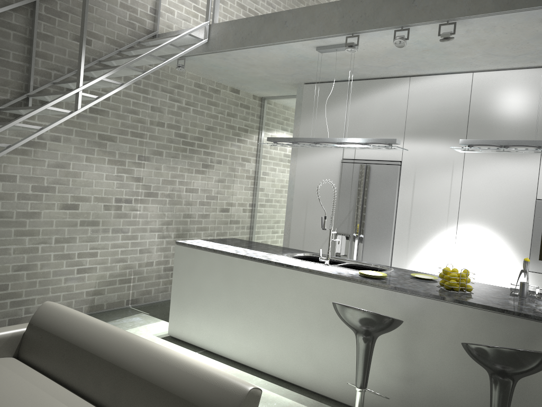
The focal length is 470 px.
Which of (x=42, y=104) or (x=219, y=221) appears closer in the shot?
(x=42, y=104)

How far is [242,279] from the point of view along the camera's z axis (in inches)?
166

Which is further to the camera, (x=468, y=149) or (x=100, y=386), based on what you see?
(x=468, y=149)

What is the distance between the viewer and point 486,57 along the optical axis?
4412 mm

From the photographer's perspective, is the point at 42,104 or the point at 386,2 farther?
the point at 42,104

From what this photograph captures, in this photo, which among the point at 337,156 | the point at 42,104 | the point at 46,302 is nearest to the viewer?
the point at 46,302

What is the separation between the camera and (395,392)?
131 inches

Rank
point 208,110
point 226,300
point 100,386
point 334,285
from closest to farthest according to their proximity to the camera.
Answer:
1. point 100,386
2. point 334,285
3. point 226,300
4. point 208,110

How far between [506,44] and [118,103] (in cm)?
397

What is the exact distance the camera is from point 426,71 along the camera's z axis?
5063 millimetres

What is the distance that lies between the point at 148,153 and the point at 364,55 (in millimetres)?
2775

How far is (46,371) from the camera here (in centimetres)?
281

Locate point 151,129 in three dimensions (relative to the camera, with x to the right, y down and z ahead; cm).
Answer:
(-146, -90, 572)

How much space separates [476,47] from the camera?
4157 mm

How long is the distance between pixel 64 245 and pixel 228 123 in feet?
9.57

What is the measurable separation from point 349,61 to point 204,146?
2420 mm

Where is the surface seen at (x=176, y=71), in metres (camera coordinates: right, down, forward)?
(-1.20, -1.67, 5.95)

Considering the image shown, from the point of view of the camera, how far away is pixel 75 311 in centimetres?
295

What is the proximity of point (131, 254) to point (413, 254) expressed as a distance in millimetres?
3299

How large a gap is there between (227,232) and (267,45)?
10.4 ft

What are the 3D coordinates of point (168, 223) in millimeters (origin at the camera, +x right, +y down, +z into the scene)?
(-1332, 257, 6073)

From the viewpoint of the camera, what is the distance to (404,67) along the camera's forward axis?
4.98 m

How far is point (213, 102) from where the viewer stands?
257 inches
